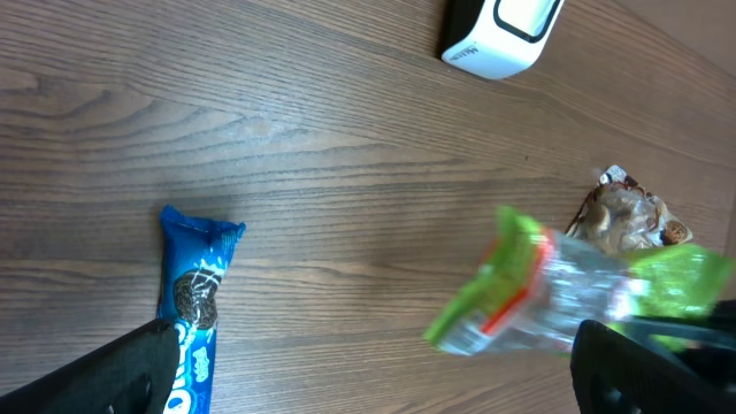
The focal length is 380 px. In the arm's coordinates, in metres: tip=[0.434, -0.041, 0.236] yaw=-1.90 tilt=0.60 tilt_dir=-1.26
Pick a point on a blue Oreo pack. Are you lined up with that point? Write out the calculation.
Blue Oreo pack: at (202, 239)
Spot straight below the gripper: (228, 222)
Offset right in the picture ~ -0.020 m
Offset up in the picture ~ -0.010 m
Picture right, in the arm's axes = (cos(yaw), sin(yaw)) = (cos(-1.90), sin(-1.90)) = (-0.323, -0.946)
Picture up, in the arm's axes = (-sin(yaw), cos(yaw)) = (0.946, -0.323)
Move = offset right * picture right + offset up * picture up = -0.020 * (-0.323, -0.946) + (-0.010) * (0.946, -0.323) = (-0.003, 0.022) m
New position = tip + move = (0.434, -0.041) + (-0.003, 0.022) = (0.431, -0.019) m
Distance to move = sqrt((-0.003)**2 + 0.022**2) = 0.022 m
Lined up (within 0.02 m)? 0.022 >= 0.02, so no
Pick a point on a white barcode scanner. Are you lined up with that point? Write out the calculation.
White barcode scanner: at (497, 29)
Spot straight below the gripper: (228, 222)
Offset right in the picture ~ 0.230 m
Offset up in the picture ~ 0.171 m
Picture right, in the arm's axes = (cos(yaw), sin(yaw)) = (cos(-1.90), sin(-1.90)) = (-0.323, -0.946)
Picture up, in the arm's axes = (-sin(yaw), cos(yaw)) = (0.946, -0.323)
Move = offset right * picture right + offset up * picture up = 0.230 * (-0.323, -0.946) + 0.171 * (0.946, -0.323) = (0.087, -0.273) m
New position = tip + move = (0.434, -0.041) + (0.087, -0.273) = (0.521, -0.314) m
Distance to move = sqrt(0.087**2 + (-0.273)**2) = 0.287 m
Lined up (within 0.02 m)? 0.287 >= 0.02, so no
